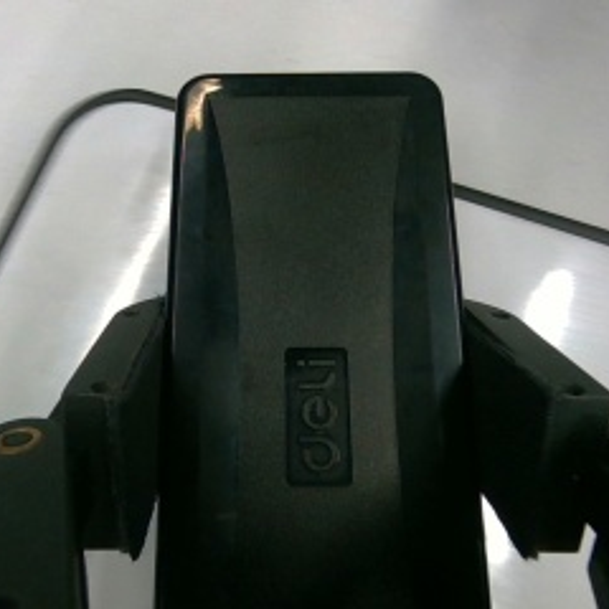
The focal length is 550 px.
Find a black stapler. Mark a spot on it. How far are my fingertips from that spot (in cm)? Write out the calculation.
Where the fingertips would meet: at (308, 341), depth ≈ 11.4 cm
Black stapler: at (313, 343), depth ≈ 8.1 cm
Forward = object depth − fingertip depth = 8.1 − 11.4 = -3.3 cm
Right of the fingertips ≈ -0.2 cm
Down from the fingertips ≈ -0.2 cm
Distance = √(forward² + right² + down²) = √((-3.3)² + (-0.2)² + (-0.2)²) = 3.3 cm
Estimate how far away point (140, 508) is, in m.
0.073
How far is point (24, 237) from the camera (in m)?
0.130
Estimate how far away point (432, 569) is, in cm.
7.3
